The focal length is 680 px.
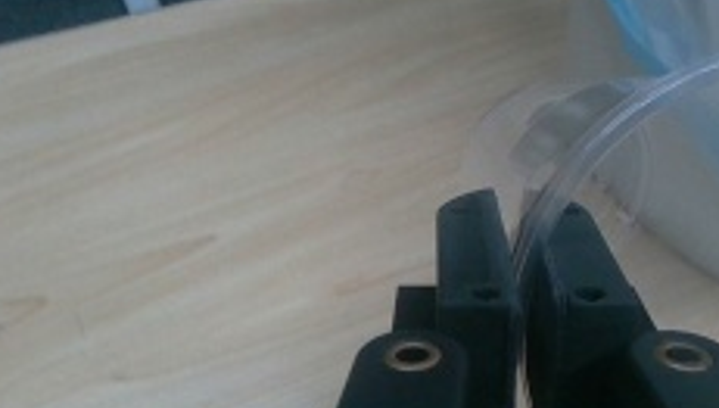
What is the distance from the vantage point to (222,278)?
298mm

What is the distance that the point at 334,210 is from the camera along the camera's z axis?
1.058ft

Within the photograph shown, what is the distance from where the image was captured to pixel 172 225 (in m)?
0.320

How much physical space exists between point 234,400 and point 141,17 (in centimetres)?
27.5

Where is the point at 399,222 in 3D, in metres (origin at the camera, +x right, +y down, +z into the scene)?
(0.020, 0.009, 0.316)

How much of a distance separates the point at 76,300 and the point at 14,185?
0.082m

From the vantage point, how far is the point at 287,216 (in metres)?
0.321

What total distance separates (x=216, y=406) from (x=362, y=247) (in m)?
0.092

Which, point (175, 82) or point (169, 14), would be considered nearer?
point (175, 82)

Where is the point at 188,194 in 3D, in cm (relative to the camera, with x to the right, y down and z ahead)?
(-8.0, -0.4, 33.4)

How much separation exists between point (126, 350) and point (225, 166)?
0.106 meters

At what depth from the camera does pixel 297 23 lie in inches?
16.97

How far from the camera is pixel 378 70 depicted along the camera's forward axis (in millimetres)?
396

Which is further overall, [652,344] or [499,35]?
[499,35]

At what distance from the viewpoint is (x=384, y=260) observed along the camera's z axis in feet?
0.987

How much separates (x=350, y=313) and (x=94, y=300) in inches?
4.16

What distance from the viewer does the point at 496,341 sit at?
80 millimetres

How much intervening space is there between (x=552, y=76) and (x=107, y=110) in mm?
247

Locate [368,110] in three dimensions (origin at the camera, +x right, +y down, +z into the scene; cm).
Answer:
(0.6, -5.0, 37.2)

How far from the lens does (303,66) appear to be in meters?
0.401

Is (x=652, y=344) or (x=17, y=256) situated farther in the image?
(x=17, y=256)

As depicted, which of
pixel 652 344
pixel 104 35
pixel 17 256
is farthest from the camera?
pixel 104 35

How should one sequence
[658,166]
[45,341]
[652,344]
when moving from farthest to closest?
[45,341] > [658,166] > [652,344]
